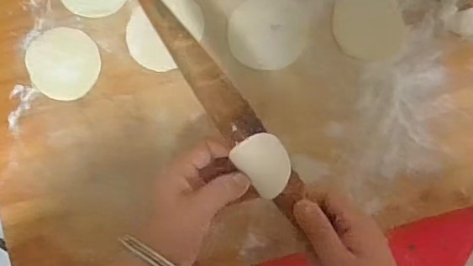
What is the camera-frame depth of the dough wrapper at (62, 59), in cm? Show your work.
Edges: (24, 63), (101, 63)
True span across the view ≈ 7.1 cm
Span in the image = 101 − 24 = 77 px
Focal length ≈ 490 px
Distance from the camera = focal length × true span / span in the image = 490 × 7.1 / 77 = 45.2 cm
